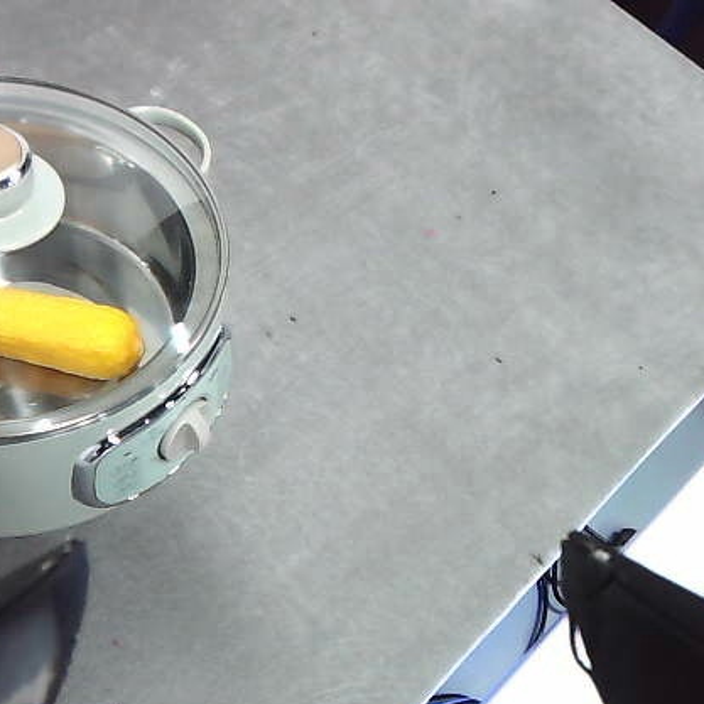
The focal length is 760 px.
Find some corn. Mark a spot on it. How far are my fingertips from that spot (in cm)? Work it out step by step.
Where the fingertips would meet: pixel (324, 561), depth ≈ 13.3 cm
Corn: pixel (27, 326), depth ≈ 42.1 cm
Forward = object depth - fingertip depth = 42.1 - 13.3 = 28.8 cm
Right of the fingertips ≈ -16.3 cm
Down from the fingertips ≈ -7.1 cm
Total distance = √(forward² + right² + down²) = √(28.8² + (-16.3)² + (-7.1)²) = 33.8 cm
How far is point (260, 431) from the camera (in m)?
0.528
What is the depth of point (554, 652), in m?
0.504
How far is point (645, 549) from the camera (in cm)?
55.3
